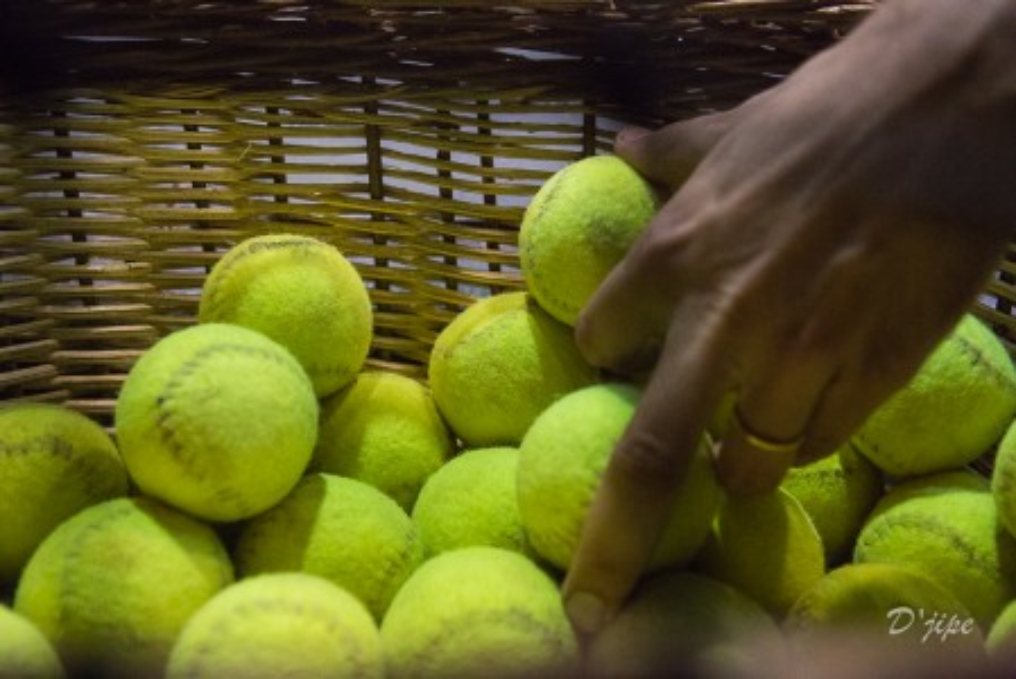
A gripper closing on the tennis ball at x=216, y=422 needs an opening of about 6.6 centimetres.
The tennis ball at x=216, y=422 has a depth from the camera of 56.3 centimetres.
